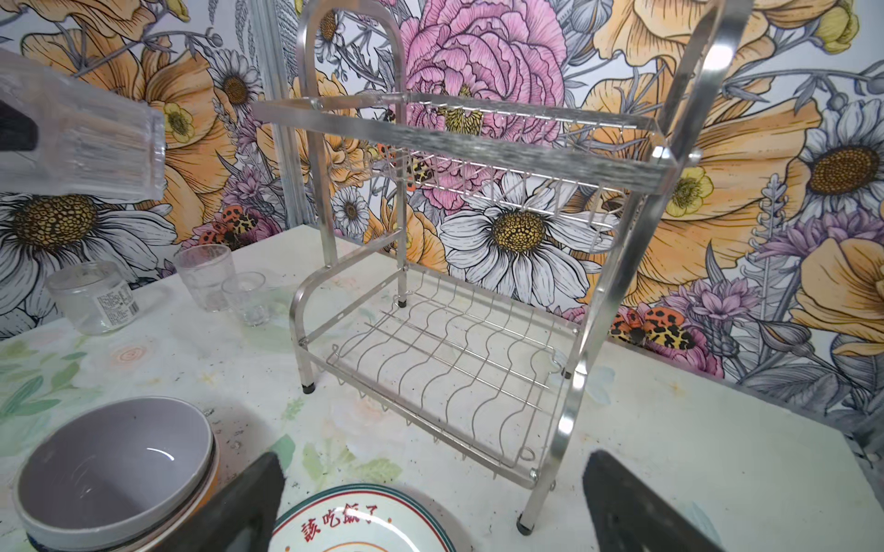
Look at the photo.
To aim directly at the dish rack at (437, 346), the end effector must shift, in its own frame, down.
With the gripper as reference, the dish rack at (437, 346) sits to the right.
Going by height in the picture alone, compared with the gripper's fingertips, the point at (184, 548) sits lower.
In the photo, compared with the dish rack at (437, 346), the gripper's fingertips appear lower.
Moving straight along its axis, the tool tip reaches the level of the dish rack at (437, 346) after 36.0 cm.
